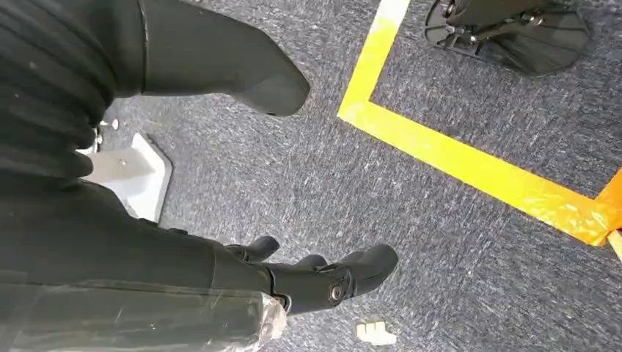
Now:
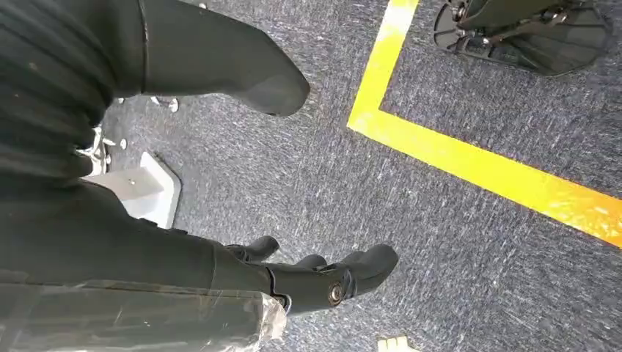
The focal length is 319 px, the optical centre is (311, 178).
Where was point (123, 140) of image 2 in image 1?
[115, 120]
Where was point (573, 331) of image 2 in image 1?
[538, 320]
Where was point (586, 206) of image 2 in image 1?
[558, 203]
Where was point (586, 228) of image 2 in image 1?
[556, 223]
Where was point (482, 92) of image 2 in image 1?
[468, 88]
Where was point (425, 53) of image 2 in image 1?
[416, 47]
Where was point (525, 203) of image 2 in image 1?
[502, 198]
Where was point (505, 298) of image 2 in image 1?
[478, 288]
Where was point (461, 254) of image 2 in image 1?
[440, 245]
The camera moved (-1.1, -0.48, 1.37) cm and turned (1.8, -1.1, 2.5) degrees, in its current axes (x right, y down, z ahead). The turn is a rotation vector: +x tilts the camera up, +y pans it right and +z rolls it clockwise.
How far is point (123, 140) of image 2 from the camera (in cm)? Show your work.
In image 1: (115, 120)
Lens distortion: small
Corrected for the turn = (115, 120) rotated by (-1.8, 1.1, -2.5) degrees = (122, 139)
Shift in x = 122 − 123 = -1 px, too small to triangulate
Estimated depth ≈ 119.6 cm
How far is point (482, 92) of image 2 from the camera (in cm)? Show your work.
In image 1: (468, 88)
Lens distortion: small
Corrected for the turn = (468, 88) rotated by (-1.8, 1.1, -2.5) degrees = (470, 91)
Shift in x = 470 − 482 = -12 px
Pixels from centre = 470 − 311 = 159 px
Depth = (focal length × move right − pixels from centre × move ahead) / shift = (319 × (-1.1) − 159 × 1.37) / (-12) = (-350.9 − 217.83) / (-12) = -568.73 / (-12) = 47.4 cm
